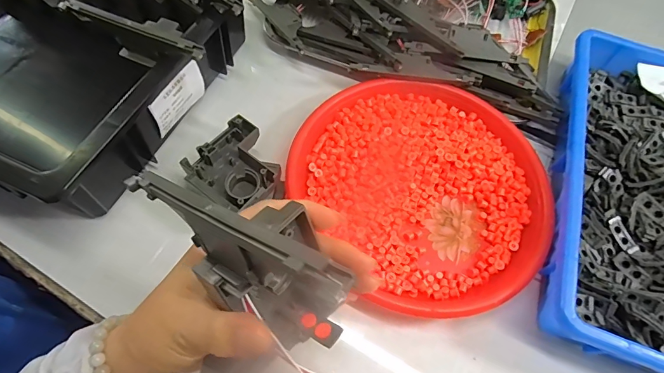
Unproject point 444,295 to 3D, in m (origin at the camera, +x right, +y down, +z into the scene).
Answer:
(0.101, 0.098, 0.343)

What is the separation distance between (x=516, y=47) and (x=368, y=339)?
41.7 centimetres

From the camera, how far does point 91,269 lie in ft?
1.126

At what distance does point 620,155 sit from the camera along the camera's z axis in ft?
1.268

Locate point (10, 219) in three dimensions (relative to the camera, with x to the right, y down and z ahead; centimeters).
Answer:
(-30.2, 3.1, 35.8)

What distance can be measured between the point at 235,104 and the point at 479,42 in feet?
0.947

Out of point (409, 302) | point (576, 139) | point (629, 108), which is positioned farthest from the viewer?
point (629, 108)

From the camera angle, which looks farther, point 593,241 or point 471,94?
point 471,94

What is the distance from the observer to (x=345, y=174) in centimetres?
38.6

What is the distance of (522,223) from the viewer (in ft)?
1.250

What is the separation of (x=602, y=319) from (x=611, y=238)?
0.082 meters

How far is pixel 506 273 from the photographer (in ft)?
1.158

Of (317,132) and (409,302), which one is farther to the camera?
(317,132)

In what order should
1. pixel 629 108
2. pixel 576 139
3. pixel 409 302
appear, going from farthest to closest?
1. pixel 629 108
2. pixel 576 139
3. pixel 409 302

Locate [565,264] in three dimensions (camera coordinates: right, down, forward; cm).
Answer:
(19.1, 6.4, 31.4)

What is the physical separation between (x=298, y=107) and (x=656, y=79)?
0.422 m

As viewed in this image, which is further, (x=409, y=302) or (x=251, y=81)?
(x=251, y=81)

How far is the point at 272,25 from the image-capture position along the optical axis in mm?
473

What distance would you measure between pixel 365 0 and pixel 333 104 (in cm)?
13.3

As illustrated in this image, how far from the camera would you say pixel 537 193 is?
388 millimetres

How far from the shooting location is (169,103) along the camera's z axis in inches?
14.61

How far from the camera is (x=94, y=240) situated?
35.2cm

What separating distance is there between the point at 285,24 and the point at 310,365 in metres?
0.375
